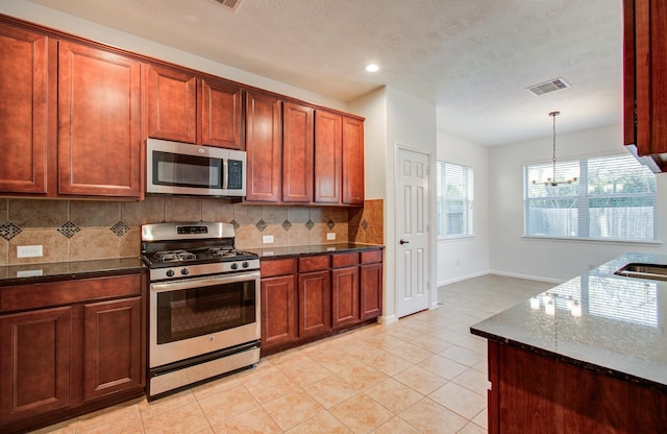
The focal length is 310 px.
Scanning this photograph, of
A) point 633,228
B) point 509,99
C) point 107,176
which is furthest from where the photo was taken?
point 633,228

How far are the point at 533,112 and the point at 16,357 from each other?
607 cm

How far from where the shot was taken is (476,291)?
5.25 metres

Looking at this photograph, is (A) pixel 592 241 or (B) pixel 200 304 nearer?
(B) pixel 200 304

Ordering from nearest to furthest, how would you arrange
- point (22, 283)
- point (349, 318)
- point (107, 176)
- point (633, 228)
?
point (22, 283), point (107, 176), point (349, 318), point (633, 228)

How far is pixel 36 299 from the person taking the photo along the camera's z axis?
6.15 feet

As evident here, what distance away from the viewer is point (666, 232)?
4684mm

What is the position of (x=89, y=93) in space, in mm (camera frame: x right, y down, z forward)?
(-1768, -894, 2238)

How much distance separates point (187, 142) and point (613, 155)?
21.3ft

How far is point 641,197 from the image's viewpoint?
492 centimetres

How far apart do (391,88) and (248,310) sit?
299cm

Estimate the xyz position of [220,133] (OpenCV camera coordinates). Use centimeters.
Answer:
(-102, -76, 279)

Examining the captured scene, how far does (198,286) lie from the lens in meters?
2.35

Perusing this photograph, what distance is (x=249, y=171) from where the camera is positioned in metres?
3.00

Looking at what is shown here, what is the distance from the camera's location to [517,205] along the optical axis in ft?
21.0

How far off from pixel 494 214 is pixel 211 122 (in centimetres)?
616

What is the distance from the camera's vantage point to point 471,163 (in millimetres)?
6367

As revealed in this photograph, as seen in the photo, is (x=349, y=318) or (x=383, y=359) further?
(x=349, y=318)

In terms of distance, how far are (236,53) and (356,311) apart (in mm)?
2941

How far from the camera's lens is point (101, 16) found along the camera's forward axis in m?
2.44

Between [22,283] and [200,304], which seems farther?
[200,304]

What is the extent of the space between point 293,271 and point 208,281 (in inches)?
32.3

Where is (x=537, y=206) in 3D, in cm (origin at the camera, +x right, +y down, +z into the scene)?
(405, -22, 615)
